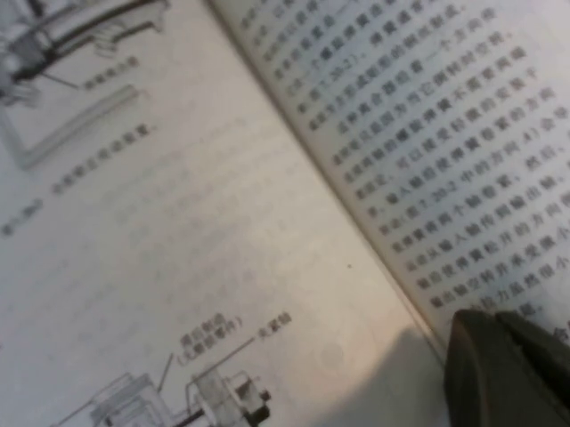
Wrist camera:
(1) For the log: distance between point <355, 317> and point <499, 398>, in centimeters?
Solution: 4.4 cm
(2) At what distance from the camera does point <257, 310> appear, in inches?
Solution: 4.5 in
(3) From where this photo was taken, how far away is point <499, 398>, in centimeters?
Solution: 7.8 cm
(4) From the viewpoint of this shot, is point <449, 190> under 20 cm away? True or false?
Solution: True
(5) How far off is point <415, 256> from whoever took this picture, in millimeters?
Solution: 122 mm
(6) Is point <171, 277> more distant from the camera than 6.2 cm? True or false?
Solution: True
